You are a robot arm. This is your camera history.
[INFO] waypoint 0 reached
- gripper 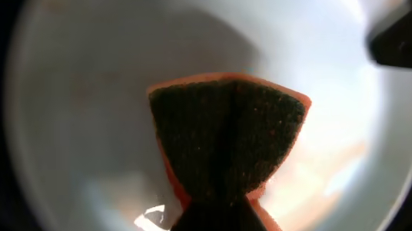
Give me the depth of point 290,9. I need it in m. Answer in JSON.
{"result_m": 0.13}
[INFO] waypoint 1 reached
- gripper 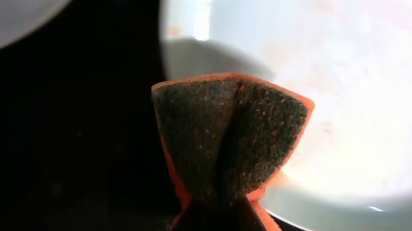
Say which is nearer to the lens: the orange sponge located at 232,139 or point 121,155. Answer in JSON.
{"result": "orange sponge located at 232,139"}
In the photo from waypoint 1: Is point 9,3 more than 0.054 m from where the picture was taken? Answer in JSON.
{"result": true}
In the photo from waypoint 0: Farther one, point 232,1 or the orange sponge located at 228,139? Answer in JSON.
{"result": "point 232,1"}
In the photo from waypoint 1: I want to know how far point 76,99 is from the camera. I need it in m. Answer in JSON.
{"result_m": 0.13}
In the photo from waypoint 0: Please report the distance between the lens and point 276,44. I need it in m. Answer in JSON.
{"result_m": 0.13}
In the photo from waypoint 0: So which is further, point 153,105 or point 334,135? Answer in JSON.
{"result": "point 334,135"}
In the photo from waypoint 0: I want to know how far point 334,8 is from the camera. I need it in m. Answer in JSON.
{"result_m": 0.13}
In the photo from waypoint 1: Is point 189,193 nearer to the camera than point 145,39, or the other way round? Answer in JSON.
{"result": "point 189,193"}
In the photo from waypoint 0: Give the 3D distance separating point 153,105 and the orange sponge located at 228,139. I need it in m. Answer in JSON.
{"result_m": 0.03}
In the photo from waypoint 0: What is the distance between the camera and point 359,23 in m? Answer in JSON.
{"result_m": 0.13}
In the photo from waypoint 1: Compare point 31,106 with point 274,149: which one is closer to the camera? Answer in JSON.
{"result": "point 274,149"}
